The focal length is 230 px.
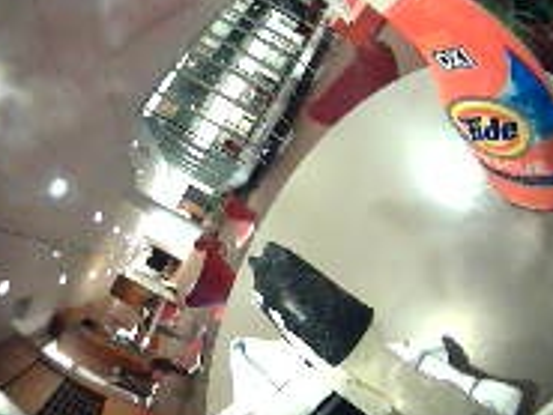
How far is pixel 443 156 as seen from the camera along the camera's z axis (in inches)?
11.15

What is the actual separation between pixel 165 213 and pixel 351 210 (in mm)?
5909

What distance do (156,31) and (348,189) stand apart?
3855 millimetres

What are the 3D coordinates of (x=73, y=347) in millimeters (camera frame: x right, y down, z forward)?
(-4212, 3251, 3268)

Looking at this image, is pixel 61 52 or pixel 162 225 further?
pixel 162 225

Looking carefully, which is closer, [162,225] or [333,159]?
[333,159]

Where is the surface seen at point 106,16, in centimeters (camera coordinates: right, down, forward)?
(-186.9, -214.1, 154.4)

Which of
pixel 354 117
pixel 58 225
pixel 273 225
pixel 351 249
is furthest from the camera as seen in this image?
pixel 58 225

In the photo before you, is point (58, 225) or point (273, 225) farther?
point (58, 225)

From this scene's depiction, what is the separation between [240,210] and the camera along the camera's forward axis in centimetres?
233.8

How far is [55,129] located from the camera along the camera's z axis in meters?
1.813

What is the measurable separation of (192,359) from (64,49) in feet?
10.981

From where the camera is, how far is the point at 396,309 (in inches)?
10.09

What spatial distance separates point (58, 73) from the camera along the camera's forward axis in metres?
1.430

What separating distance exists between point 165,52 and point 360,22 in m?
3.490

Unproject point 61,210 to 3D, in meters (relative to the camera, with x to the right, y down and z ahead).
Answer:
(-3.282, 0.140, 2.577)

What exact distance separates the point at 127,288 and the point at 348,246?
6475 millimetres

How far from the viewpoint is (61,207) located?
255.3cm

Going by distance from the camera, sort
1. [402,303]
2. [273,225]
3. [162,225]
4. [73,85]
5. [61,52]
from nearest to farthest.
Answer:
[402,303]
[273,225]
[61,52]
[73,85]
[162,225]

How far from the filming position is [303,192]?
69.9cm

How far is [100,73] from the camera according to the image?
2.030m

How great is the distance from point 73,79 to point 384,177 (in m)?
3.103

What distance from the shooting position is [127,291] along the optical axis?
5039 mm
